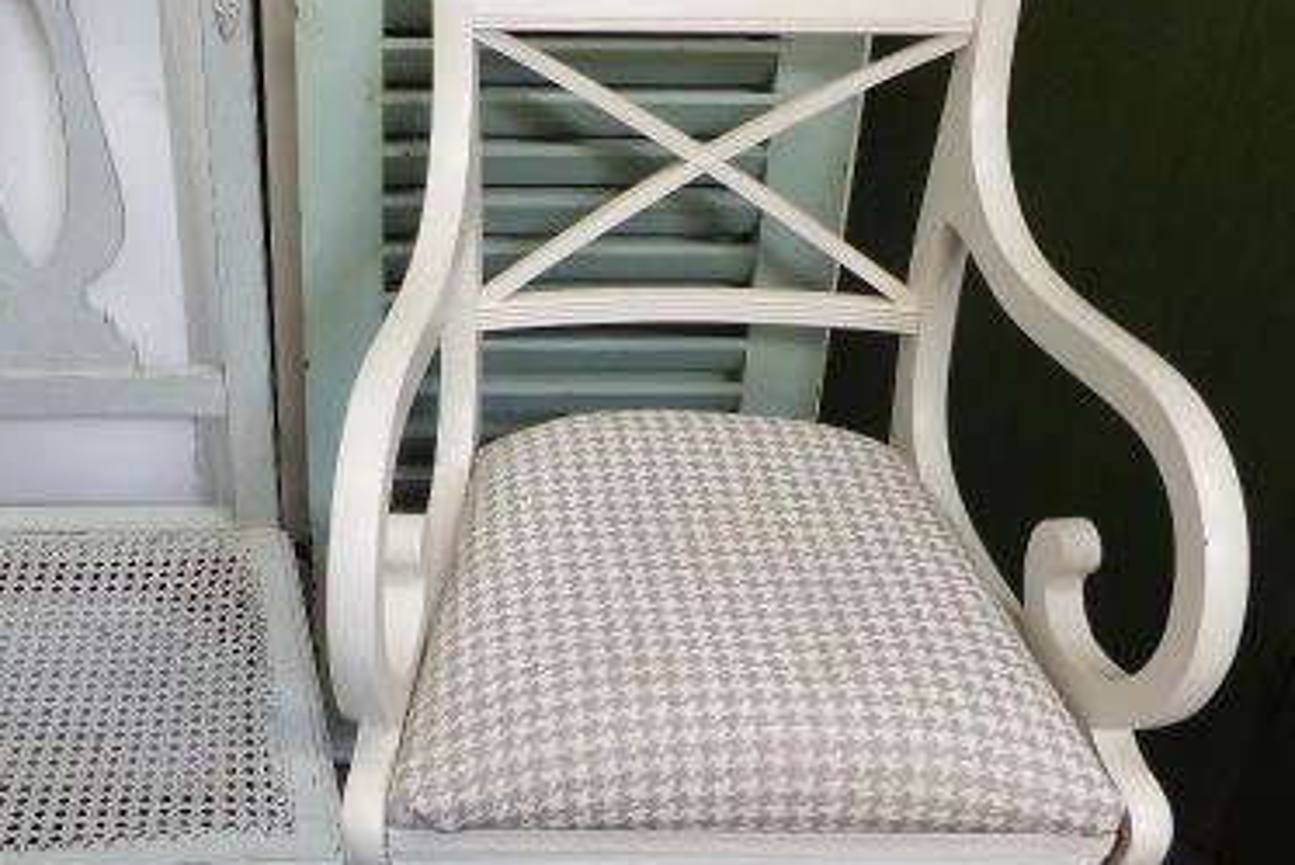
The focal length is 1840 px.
Relative to the camera, the checked seat cushion sits at a depth of 4 feet.
The curved arm support at <1109, 380> has a depth from the camera of 4 feet.
Straight-line distance, the checked seat cushion at <730, 647> to the curved arm support at <1109, 380>: 1 foot.
The white armchair sits 4 feet from the camera.
The real-world distance between the spot at pixel <1275, 102> and the spot at pixel <175, 536> is approximately 3 feet.
